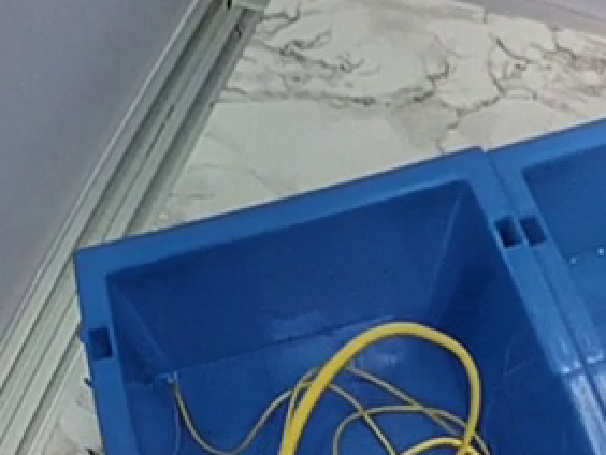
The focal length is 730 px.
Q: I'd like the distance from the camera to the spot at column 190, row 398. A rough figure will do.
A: 33 cm
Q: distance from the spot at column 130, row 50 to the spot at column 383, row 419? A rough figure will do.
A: 28 cm
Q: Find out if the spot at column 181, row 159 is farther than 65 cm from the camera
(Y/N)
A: N
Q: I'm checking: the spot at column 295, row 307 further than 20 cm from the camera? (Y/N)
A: Y
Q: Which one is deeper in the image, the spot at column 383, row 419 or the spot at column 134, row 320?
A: The spot at column 383, row 419
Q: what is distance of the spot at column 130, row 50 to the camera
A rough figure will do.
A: 45 cm
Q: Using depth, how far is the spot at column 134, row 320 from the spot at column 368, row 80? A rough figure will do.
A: 22 cm
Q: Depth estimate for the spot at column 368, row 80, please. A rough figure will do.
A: 43 cm
